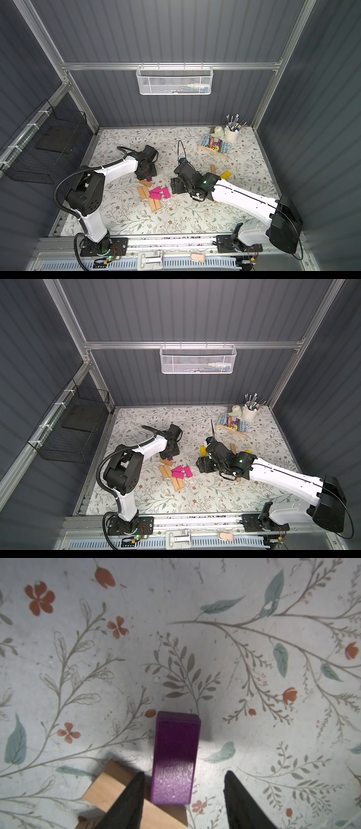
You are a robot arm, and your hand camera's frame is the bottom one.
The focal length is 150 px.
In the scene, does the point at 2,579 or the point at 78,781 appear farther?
the point at 78,781

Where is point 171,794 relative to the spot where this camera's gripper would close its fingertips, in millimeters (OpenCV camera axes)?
(-8, 14, 7)

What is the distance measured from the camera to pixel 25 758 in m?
0.108

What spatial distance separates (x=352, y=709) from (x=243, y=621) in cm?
11.1

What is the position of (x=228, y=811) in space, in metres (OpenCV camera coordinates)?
(0.028, 0.064, 0.088)

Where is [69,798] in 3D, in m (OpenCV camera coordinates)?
(-0.084, 0.073, 0.116)

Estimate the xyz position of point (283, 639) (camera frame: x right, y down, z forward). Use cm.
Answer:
(7.0, -3.4, 10.3)

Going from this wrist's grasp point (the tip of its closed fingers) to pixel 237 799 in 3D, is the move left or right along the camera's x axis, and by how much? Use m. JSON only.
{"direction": "right", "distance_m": 0.025}

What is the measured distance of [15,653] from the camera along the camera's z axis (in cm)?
9.4

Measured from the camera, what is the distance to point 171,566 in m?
0.090

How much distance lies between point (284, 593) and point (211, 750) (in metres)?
0.112

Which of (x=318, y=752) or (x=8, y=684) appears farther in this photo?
(x=318, y=752)

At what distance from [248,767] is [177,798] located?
61mm

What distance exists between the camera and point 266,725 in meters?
0.115

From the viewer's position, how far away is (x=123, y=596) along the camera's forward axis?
0.300 feet

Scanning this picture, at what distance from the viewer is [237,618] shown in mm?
98

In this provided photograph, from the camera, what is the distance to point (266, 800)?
5.07 inches

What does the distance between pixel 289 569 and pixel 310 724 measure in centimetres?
10.4

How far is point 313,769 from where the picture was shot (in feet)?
0.413

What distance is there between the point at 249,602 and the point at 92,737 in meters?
0.135

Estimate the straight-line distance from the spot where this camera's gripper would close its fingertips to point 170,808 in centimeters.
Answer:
3.7

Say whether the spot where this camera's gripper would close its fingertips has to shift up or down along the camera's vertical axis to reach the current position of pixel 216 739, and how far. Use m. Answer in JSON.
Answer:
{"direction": "up", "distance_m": 0.018}

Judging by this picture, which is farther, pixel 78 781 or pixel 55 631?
pixel 78 781

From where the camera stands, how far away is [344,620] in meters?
0.102

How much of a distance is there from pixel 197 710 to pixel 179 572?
0.082 metres
